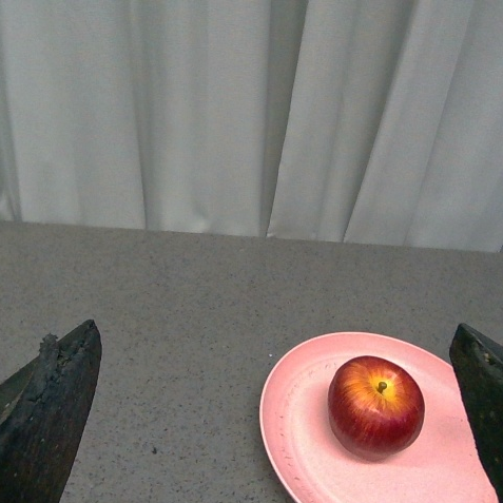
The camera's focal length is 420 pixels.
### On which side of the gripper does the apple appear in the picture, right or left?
right

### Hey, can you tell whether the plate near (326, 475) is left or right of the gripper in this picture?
right

